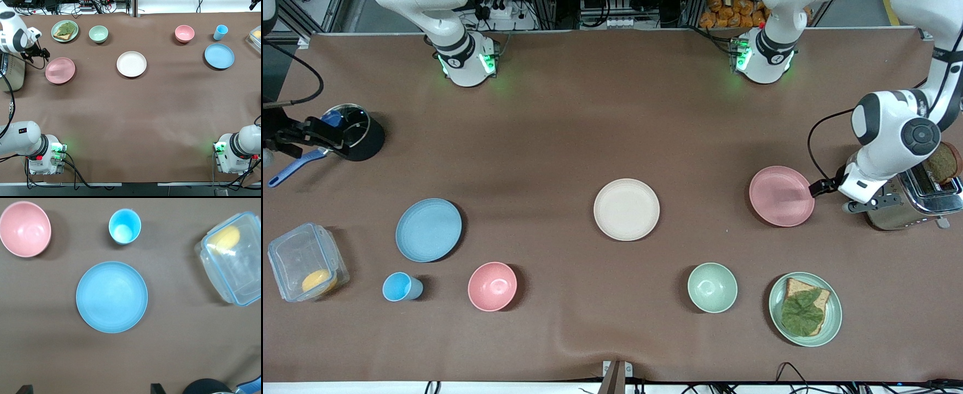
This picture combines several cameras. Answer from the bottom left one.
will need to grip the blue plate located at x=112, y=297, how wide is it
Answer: Around 8.0 inches.
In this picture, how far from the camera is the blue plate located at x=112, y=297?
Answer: Around 22.6 inches.
